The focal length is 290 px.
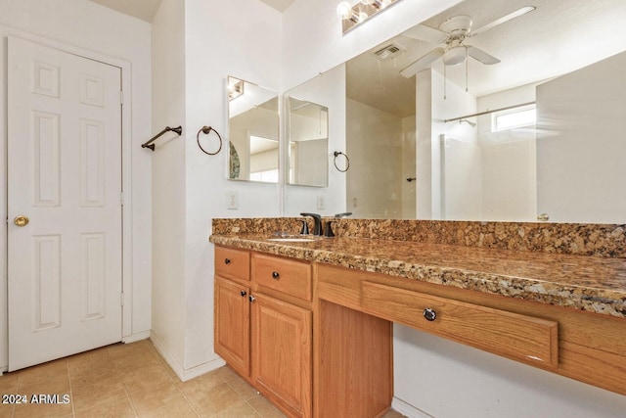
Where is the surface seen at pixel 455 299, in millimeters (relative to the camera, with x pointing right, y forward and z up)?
(372, 751, -235)

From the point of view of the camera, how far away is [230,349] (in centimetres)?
165

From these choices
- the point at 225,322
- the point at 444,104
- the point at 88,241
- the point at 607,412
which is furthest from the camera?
the point at 88,241

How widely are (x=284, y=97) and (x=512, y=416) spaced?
2248 millimetres

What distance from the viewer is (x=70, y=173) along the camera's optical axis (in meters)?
2.02

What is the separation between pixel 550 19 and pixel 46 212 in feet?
9.44

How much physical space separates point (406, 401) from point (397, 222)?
87 centimetres

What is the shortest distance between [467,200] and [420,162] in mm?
301

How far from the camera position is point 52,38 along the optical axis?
196 centimetres

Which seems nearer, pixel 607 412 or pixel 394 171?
pixel 607 412

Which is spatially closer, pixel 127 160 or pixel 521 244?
pixel 521 244

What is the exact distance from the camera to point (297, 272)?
1.19 metres

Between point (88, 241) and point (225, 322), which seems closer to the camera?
point (225, 322)

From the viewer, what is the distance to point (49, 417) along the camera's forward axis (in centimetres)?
141

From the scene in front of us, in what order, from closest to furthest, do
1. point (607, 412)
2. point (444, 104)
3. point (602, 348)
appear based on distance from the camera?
point (602, 348), point (607, 412), point (444, 104)

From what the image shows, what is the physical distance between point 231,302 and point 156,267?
945 mm

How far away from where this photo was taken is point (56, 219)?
1970 mm

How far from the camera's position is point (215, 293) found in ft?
5.90

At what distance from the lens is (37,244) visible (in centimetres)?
190

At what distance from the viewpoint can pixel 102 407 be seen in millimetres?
1479

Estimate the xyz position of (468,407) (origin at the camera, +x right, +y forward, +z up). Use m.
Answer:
(0.65, 1.20, -0.83)

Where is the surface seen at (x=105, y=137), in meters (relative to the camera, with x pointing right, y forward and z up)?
(-1.56, 2.16, 0.54)

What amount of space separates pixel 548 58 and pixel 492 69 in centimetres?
17
